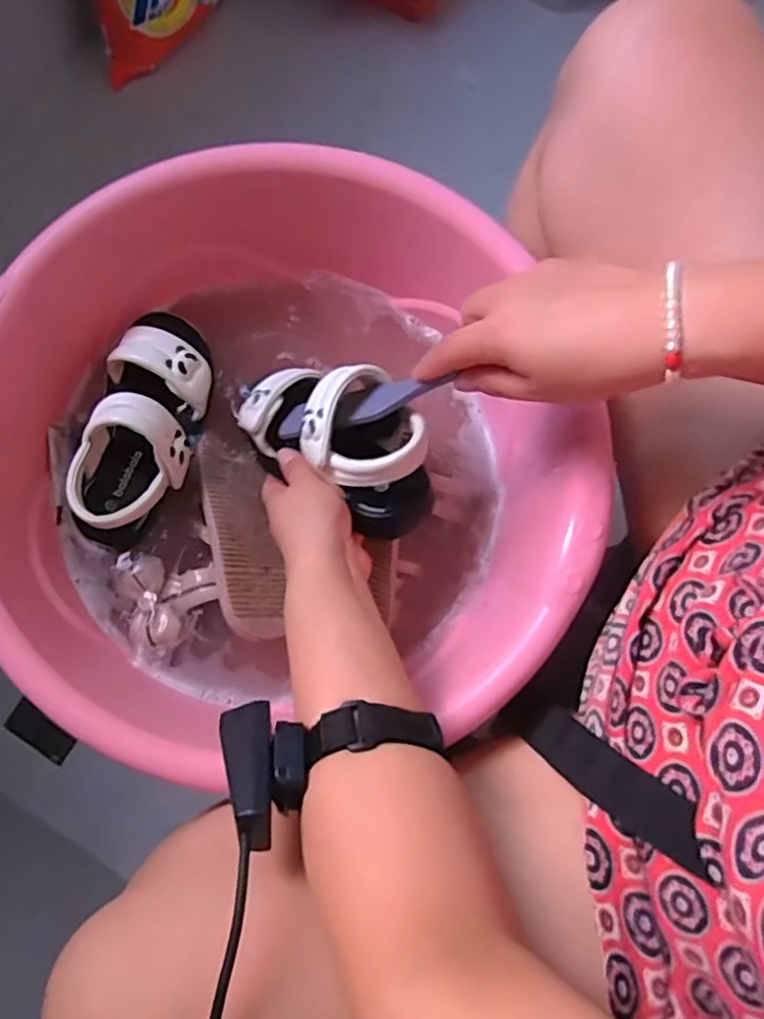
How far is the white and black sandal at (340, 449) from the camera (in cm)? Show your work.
Opposite edges: (237, 425), (427, 426)
Actual size ≈ 14.7 cm
Apparent size = √((427 − 237)² + (426 − 425)²) = 190 px
Focal length ≈ 630 px
Depth = focal length × actual size / apparent size = 630 × 14.7 / 190 = 48.7 cm
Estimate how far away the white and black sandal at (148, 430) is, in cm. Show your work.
Opposite edges: (180, 319), (102, 544)
Actual size ≈ 19.5 cm
Apparent size = √((180 − 102)² + (544 − 319)²) = 238 px
Depth = focal length × actual size / apparent size = 630 × 19.5 / 238 = 51.6 cm
